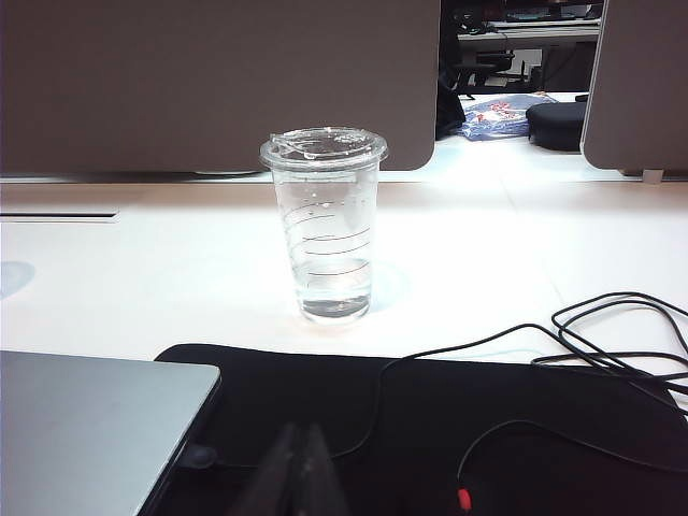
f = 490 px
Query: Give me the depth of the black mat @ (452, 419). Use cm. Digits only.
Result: 30.5
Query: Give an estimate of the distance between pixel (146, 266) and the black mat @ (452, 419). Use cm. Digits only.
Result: 36.6
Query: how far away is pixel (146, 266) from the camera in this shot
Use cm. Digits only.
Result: 52.2
